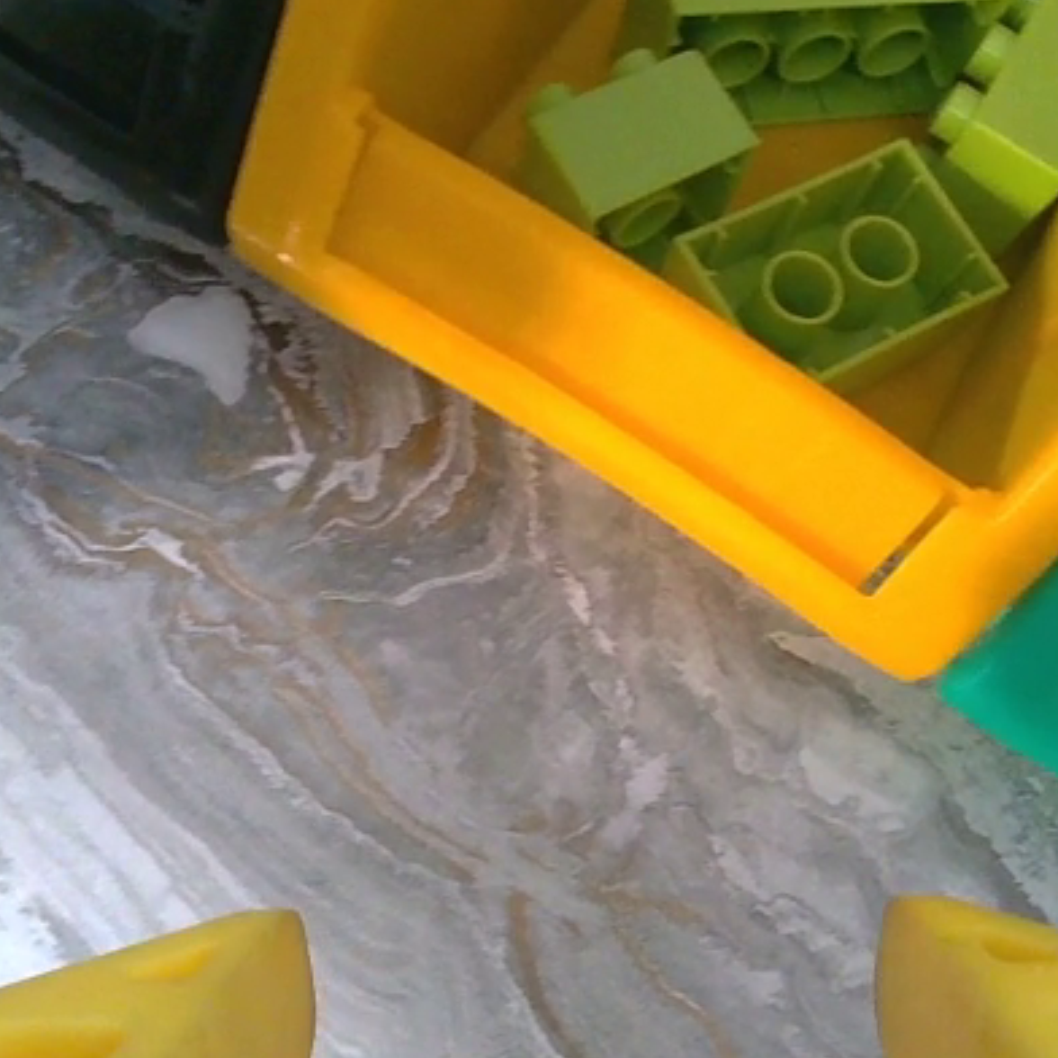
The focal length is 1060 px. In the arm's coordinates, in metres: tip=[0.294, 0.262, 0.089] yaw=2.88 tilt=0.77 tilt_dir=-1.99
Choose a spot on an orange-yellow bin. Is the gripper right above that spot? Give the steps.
Orange-yellow bin: at (894, 514)
Spot straight below the gripper: (524, 935)
Error right in the image: about 0.046 m
Error up in the image: about 0.054 m
Image right, in the arm's axes = (cos(yaw), sin(yaw)) = (cos(2.88), sin(2.88)) = (-0.966, 0.259)
Image up, in the arm's axes = (-sin(yaw), cos(yaw)) = (-0.259, -0.966)
Move = error right * image right + error up * image up = 0.046 * (-0.966, 0.259) + 0.054 * (-0.259, -0.966) = (-0.058, -0.040) m
Target = tip + move = (0.294, 0.262) + (-0.058, -0.040) = (0.236, 0.222) m
Length of the move = sqrt((-0.058)^2 + (-0.040)^2) = 0.070 m
Lined up (within 0.02 m)? 0.070 >= 0.02, so no
